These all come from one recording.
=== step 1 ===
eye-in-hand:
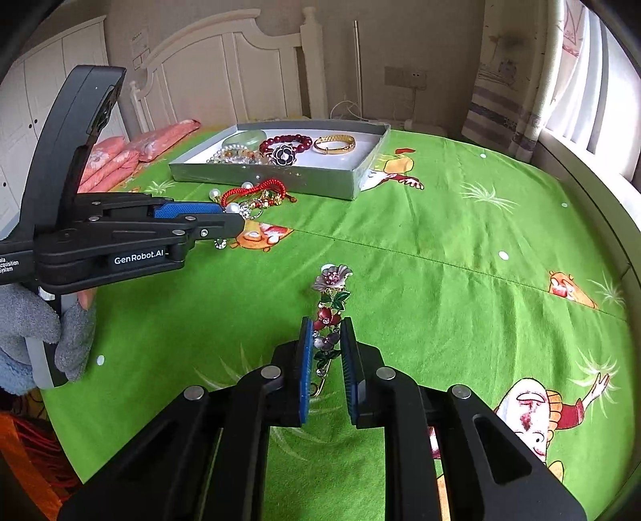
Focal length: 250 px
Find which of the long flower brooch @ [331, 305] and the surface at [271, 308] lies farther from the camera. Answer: the surface at [271, 308]
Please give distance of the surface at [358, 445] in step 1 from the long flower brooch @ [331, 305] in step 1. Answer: about 7.8cm
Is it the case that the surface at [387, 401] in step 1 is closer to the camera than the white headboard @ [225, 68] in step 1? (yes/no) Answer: yes
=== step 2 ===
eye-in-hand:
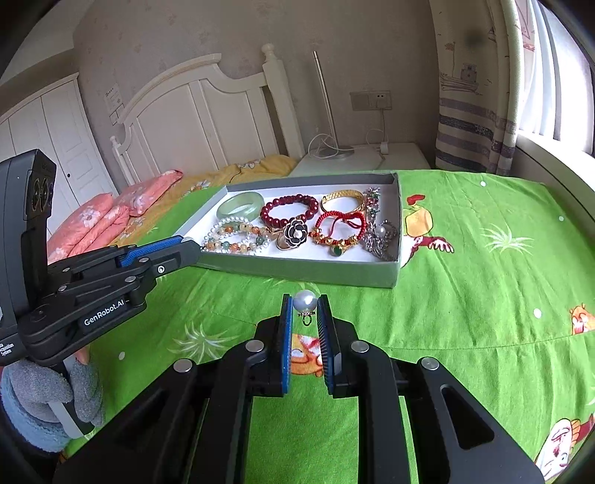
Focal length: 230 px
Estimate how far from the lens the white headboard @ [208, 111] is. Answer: about 99.6cm
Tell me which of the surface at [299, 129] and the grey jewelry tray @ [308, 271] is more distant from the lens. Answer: the surface at [299, 129]
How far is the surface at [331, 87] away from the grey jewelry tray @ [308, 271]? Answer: about 95.8cm
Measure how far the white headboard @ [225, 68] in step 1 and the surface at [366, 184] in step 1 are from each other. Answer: about 128.1cm
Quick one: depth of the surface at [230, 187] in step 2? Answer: about 39.4cm
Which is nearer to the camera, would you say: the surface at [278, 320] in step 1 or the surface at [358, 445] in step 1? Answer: the surface at [358, 445] in step 1
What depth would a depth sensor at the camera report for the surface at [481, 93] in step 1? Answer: about 48.9cm
